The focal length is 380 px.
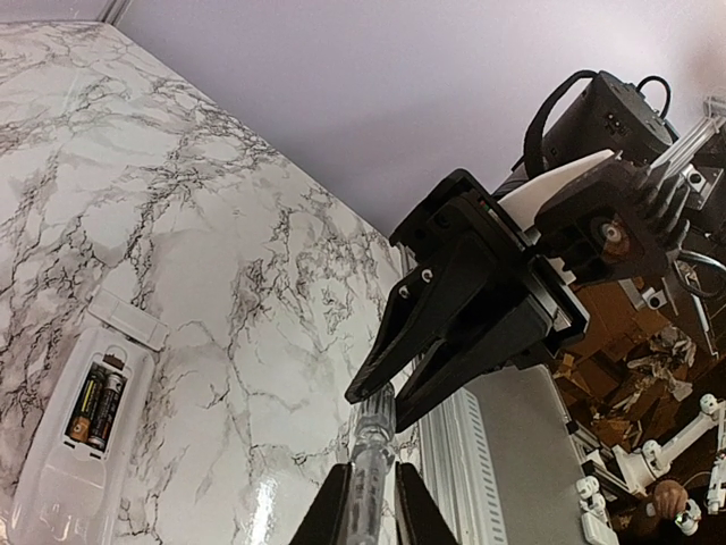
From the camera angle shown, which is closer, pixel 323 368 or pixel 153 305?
pixel 153 305

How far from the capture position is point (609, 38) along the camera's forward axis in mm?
511

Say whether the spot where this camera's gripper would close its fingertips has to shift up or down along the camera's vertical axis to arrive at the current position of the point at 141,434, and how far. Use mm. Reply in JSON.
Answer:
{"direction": "down", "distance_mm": 32}

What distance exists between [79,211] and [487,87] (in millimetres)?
616

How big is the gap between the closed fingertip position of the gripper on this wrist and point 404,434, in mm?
266

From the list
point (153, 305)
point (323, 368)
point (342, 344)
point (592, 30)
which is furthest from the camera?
point (592, 30)

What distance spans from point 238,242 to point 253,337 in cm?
11.5

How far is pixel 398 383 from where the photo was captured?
0.392m

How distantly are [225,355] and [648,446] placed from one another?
1.020 metres

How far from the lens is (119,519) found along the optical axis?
135 millimetres

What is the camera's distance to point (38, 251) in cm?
18.7

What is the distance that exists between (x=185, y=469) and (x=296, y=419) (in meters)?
0.101

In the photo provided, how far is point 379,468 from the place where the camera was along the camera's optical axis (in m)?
0.091

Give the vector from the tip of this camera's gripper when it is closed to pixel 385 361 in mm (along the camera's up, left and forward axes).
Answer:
(23, -4, 47)

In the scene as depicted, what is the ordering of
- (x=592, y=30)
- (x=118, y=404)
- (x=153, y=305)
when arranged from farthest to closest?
(x=592, y=30) > (x=153, y=305) > (x=118, y=404)

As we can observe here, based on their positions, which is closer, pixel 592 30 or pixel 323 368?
pixel 323 368

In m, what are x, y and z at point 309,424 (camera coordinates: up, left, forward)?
(-0.108, 0.046, 0.274)

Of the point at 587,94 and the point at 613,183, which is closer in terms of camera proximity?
the point at 613,183

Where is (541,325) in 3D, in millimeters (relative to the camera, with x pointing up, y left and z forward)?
(-19, -72, 149)

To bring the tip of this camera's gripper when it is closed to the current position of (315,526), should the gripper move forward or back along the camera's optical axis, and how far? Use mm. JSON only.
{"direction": "back", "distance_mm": 30}

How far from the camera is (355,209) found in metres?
0.696

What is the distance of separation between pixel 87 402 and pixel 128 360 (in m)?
0.036

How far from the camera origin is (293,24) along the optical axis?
1.751 ft

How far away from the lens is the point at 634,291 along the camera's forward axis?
2.404 feet

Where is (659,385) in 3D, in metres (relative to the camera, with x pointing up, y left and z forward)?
(-0.900, -2.496, 2.570)

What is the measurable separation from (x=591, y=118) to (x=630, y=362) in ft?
10.112

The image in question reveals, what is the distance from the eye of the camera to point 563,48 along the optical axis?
0.534 m
